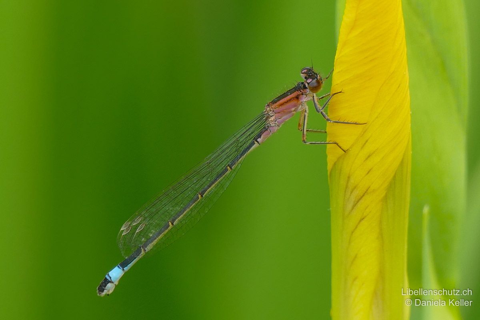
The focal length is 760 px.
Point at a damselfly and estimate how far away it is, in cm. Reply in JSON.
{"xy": [212, 179], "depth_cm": 8.0}
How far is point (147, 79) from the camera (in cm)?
5.6
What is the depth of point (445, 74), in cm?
4.9
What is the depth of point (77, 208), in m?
0.054
